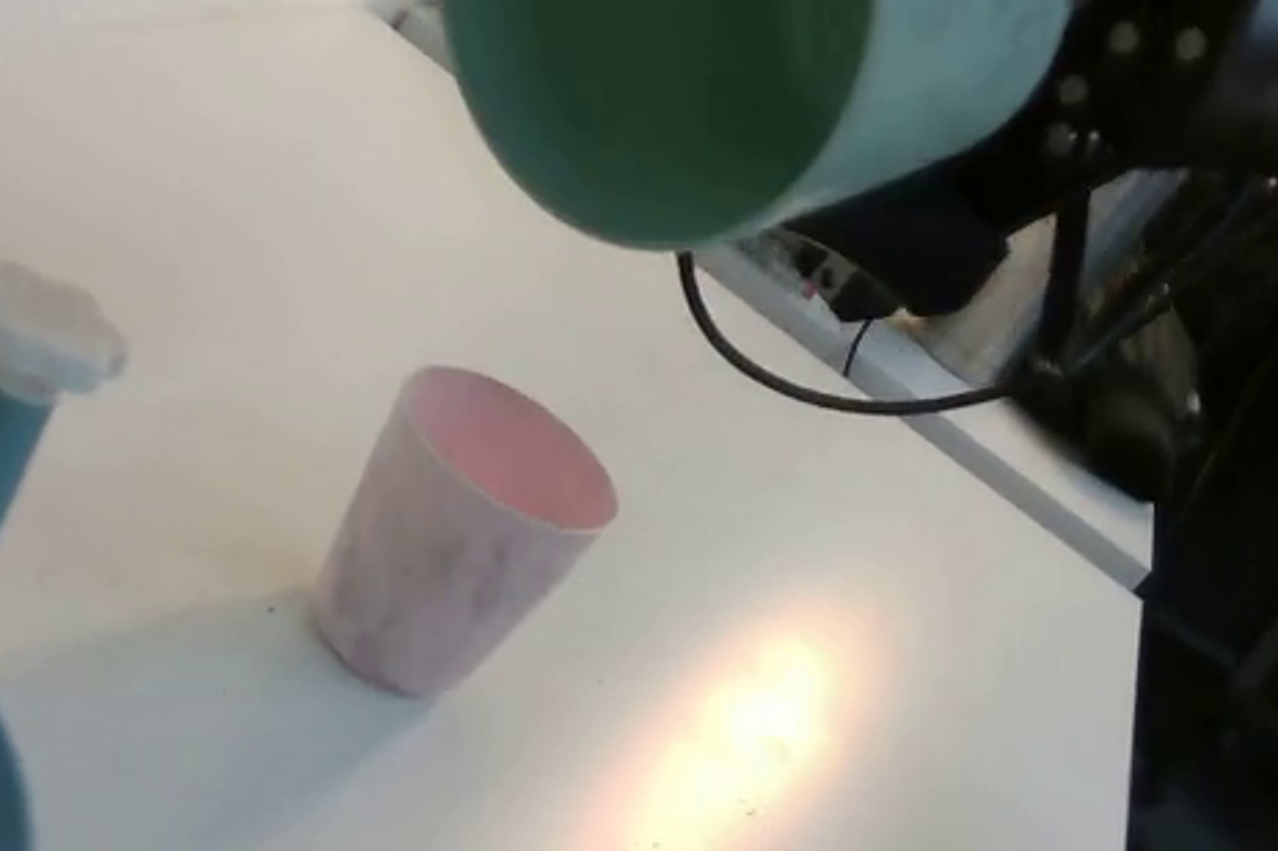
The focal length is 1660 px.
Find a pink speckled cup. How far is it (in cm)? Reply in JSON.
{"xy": [486, 497], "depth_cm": 50.8}
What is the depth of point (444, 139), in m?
1.044
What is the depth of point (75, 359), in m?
0.343
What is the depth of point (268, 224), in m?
0.807
